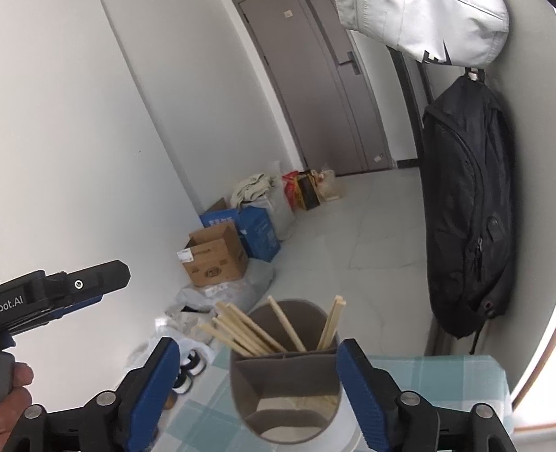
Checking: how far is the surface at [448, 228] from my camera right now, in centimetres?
The depth is 36.8 cm.

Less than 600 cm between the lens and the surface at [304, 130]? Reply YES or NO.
YES

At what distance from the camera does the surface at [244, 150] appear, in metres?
Maybe 1.966 m.

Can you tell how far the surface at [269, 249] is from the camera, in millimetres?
I'd say 1544 mm.

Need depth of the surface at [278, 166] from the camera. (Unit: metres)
The surface at [278, 166] sits about 2.300 m away.

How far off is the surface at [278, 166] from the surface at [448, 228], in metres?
It's about 2.011 m.

